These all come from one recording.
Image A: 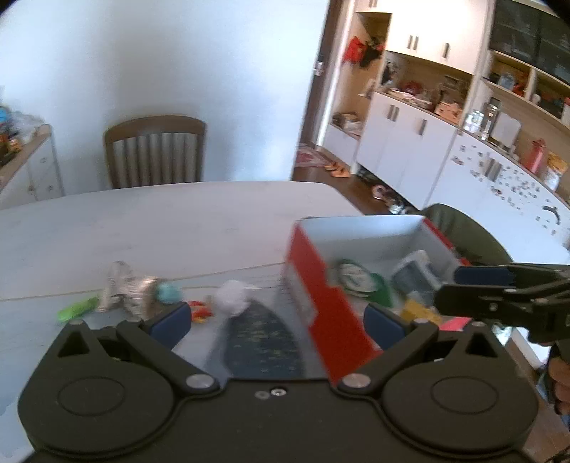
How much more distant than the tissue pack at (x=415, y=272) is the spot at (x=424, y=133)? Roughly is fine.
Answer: 1393 millimeters
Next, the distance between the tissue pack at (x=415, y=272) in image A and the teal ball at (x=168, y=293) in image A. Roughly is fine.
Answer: 397 millimeters
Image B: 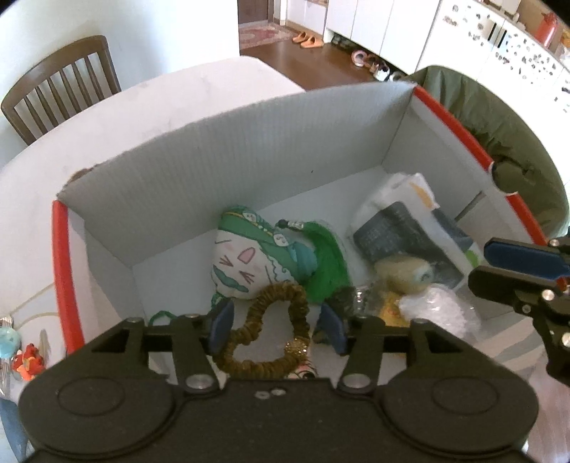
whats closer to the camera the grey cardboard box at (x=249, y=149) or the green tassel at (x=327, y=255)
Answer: The grey cardboard box
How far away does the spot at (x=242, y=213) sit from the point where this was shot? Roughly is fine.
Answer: 193 millimeters
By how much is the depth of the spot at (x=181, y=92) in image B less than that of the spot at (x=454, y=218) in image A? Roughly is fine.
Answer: 412 millimeters
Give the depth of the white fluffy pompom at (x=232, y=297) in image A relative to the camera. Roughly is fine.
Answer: 347 millimeters
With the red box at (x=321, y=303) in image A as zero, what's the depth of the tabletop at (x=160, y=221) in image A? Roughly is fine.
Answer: 166 millimeters
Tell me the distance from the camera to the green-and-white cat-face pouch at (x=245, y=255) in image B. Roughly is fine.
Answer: 174 millimeters
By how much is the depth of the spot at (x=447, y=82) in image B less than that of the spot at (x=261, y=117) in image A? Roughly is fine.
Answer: 828 millimeters
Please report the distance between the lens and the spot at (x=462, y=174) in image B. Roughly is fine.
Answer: 173 millimeters
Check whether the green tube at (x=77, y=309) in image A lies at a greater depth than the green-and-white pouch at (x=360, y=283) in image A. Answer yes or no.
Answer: No
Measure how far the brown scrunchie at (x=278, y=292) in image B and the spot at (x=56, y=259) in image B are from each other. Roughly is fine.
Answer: 133 millimeters
